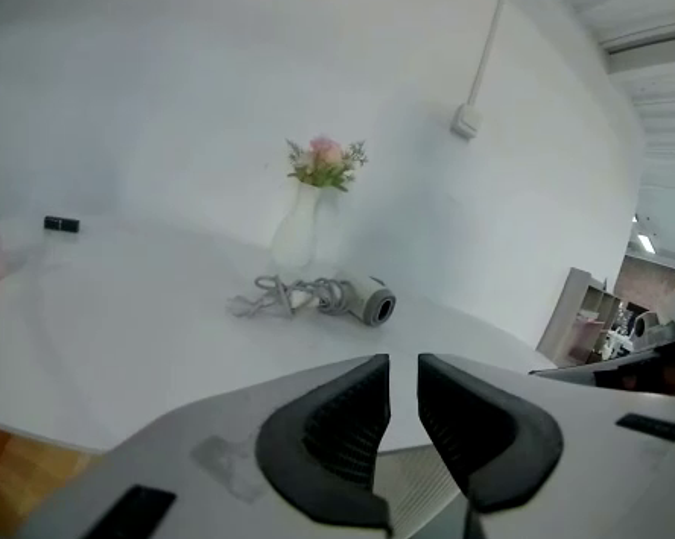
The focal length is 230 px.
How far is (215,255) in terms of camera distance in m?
0.491

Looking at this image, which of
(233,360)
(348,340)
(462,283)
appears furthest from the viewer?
(462,283)

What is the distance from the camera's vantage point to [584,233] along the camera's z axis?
81.3cm

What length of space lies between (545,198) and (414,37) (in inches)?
33.45

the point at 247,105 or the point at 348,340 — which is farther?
the point at 247,105

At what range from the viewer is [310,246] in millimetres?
569

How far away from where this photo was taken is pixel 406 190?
642mm

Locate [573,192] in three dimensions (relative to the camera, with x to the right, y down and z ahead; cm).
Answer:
(116.2, -37.4, 72.0)

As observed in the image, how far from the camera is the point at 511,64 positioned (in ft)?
1.671

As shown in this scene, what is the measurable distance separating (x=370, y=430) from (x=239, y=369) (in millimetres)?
192

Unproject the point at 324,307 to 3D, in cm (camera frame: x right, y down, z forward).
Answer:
(-2.3, 6.5, 40.1)

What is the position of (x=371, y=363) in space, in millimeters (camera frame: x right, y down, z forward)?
(14, 44, 103)

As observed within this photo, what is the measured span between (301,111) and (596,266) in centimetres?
189.8

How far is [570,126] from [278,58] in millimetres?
1290

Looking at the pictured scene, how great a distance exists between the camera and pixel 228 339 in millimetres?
279

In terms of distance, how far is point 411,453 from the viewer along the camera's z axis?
0.618 feet

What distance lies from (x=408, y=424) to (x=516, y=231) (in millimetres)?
888

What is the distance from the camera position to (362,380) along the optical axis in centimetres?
9.0

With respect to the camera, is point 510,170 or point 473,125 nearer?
point 473,125

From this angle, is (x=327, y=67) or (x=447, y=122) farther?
(x=447, y=122)

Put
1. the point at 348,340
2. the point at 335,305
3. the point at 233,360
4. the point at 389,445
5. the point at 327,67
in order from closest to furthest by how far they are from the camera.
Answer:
the point at 389,445 → the point at 233,360 → the point at 348,340 → the point at 335,305 → the point at 327,67

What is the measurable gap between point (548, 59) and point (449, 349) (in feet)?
4.294

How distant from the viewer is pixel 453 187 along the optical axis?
0.654 m
